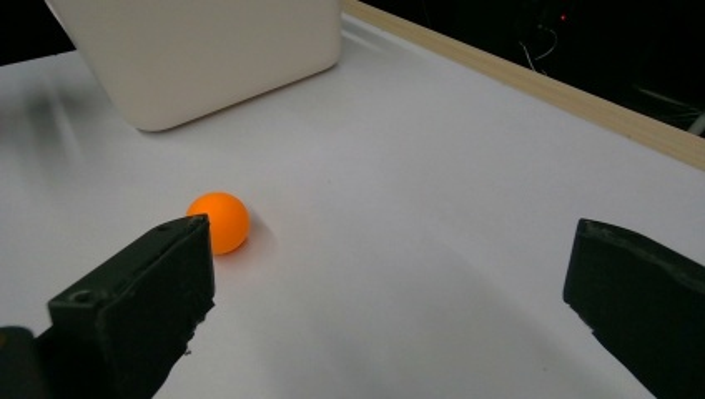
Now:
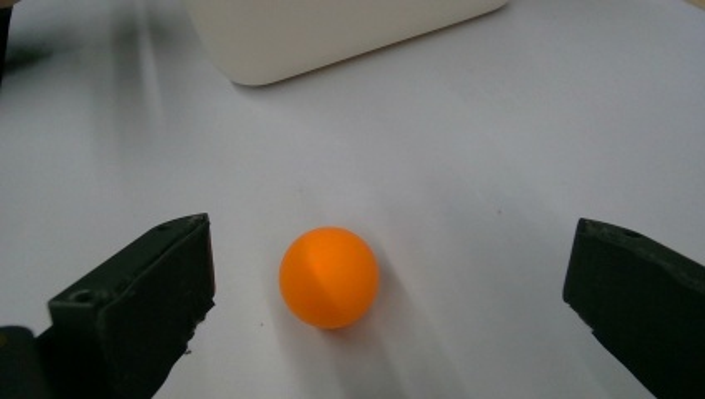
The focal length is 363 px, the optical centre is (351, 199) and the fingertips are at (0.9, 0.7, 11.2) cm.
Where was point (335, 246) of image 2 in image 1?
[217, 201]
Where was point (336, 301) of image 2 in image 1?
[221, 231]
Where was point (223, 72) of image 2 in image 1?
[131, 122]
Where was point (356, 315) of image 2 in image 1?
[236, 242]
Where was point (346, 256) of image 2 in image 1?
[226, 207]
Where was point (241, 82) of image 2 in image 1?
[146, 128]
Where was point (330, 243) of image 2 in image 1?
[214, 200]
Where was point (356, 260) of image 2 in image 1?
[232, 207]
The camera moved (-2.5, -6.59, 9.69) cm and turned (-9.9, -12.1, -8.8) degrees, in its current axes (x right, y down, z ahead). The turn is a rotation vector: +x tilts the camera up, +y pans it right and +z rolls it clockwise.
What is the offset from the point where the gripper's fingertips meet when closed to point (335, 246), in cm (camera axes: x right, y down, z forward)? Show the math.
Same point in image 1: (217, 201)
Lens distortion: small
With the camera's turn undone = (217, 201) rotated by (9.9, 12.1, 8.8) degrees = (303, 125)
Shift in y = 125 - 246 = -121 px
Pixels from centre = 125 - 199 = -74 px
Depth = (focal length × move down - pixels from centre × move ahead) / shift = (363 × (-6.59) - (-74) × 9.69) / (-121) = (-2392.17 - (-717.06)) / (-121) = -1675.11 / (-121) = 13.8 cm
Right of the camera = (x - centre x) × depth / focal length = (335 - 351) × 13.8 / 363 = -0.6 cm
Down from the camera = (y - centre y) × depth / focal length = (246 - 199) × 13.8 / 363 = 1.8 cm
From the fingertips = (right, down, depth) - fingertips = (-0.6, 1.8, 13.8) - (0.9, 0.7, 11.2) = (-1.5, 1.1, 2.6) cm
Would the fingertips close on that exact spot? no
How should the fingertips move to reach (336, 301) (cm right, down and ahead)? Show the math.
Same point in image 1: (221, 231)
Lens distortion: small
With the camera's turn undone = (221, 231) rotated by (9.9, 12.1, 8.8) degrees = (304, 154)
Shift in y = 154 - 301 = -147 px
Pixels from centre = 154 - 199 = -45 px
Depth = (focal length × move down - pixels from centre × move ahead) / shift = (363 × (-6.59) - (-45) × 9.69) / (-147) = (-2392.17 - (-436.05)) / (-147) = -1956.12 / (-147) = 13.3 cm
Right of the camera = (x - centre x) × depth / focal length = (336 - 351) × 13.3 / 363 = -0.5 cm
Down from the camera = (y - centre y) × depth / focal length = (301 - 199) × 13.3 / 363 = 3.7 cm
From the fingertips = (right, down, depth) - fingertips = (-0.5, 3.7, 13.3) - (0.9, 0.7, 11.2) = (-1.4, 3.0, 2.1) cm
Would the fingertips close on that exact spot? no
